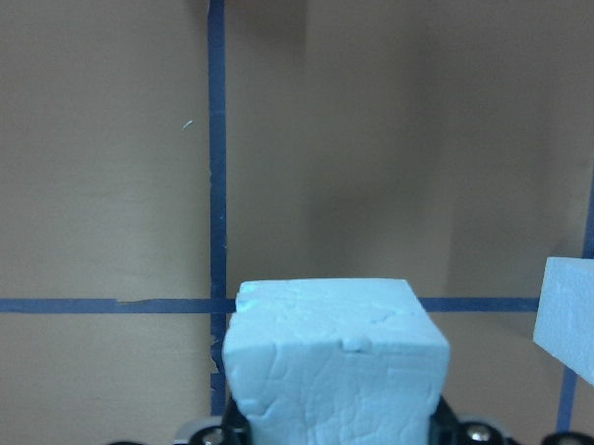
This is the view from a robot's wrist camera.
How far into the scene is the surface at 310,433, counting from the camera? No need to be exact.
11 centimetres.

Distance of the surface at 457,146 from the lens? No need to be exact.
28 centimetres.

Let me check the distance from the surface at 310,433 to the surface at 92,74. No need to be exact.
24 centimetres.

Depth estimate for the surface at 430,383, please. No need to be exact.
12 centimetres.

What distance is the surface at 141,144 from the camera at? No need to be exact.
27 centimetres.

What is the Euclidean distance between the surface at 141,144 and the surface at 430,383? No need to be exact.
22 centimetres.

